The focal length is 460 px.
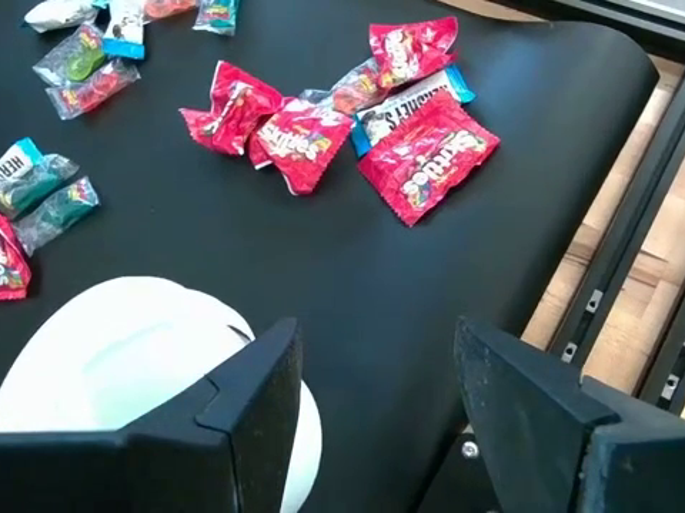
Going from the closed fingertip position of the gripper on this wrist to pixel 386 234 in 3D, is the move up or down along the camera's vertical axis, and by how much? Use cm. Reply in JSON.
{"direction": "up", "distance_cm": 3.4}

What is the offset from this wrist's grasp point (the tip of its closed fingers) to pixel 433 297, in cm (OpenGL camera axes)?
(4.9, -0.8, -19.1)

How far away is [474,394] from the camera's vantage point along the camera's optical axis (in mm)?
93

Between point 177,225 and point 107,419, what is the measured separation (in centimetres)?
15.2

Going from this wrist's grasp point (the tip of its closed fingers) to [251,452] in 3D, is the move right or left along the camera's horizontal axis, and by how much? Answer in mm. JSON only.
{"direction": "left", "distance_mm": 23}

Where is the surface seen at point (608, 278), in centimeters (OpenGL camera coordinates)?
(16.6, -1.4, -28.7)

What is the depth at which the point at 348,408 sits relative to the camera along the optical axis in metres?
0.292

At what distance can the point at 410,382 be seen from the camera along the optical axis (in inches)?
11.33

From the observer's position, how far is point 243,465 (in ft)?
0.198

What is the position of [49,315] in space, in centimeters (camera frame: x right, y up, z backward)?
(-22.8, -4.6, -35.5)

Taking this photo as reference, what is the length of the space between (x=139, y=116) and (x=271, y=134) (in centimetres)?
13.1

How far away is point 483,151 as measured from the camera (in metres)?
0.305

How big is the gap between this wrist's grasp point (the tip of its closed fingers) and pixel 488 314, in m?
0.200

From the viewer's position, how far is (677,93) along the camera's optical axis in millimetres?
310

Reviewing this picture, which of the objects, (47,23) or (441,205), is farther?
(47,23)

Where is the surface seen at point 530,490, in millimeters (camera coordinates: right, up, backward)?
(30, -37, -73)

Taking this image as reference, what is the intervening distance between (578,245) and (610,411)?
0.900 feet

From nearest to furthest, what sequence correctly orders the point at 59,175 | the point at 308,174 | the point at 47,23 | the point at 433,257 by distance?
the point at 433,257 < the point at 308,174 < the point at 59,175 < the point at 47,23

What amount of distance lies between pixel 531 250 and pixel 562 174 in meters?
0.056

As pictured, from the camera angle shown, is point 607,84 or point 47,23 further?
point 47,23

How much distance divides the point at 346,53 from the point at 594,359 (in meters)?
0.291

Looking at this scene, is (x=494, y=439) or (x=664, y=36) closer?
(x=494, y=439)

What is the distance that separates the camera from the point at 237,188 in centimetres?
35.7

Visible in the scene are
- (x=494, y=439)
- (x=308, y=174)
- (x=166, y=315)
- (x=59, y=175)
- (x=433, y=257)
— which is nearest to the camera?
(x=494, y=439)

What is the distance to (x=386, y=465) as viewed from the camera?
277 mm

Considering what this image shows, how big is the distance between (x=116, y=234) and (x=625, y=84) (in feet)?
1.283

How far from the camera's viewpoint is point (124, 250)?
1.180ft
